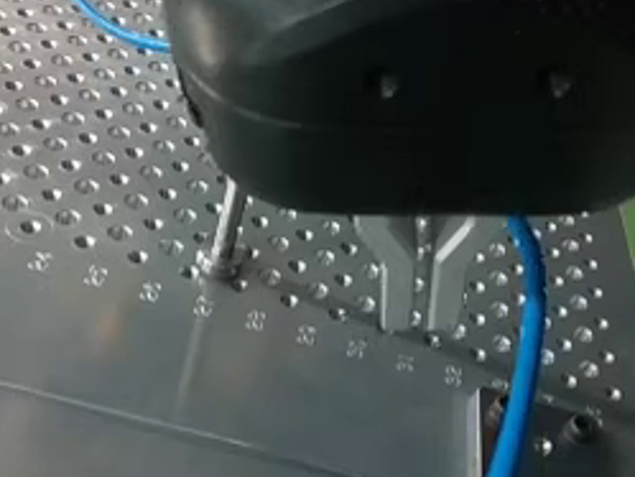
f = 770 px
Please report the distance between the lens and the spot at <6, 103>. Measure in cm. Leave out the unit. 34.6
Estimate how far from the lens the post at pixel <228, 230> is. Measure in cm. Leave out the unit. 29.5
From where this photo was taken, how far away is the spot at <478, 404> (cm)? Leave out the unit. 28.4
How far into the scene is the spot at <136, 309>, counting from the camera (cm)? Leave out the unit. 28.2
